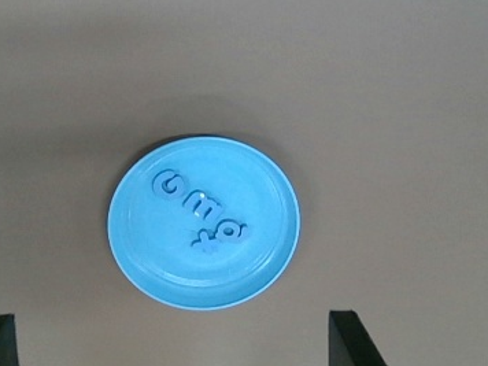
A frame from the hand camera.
[INFO] the blue plate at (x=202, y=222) lateral offset from the gripper axis: right by 0.01 meters
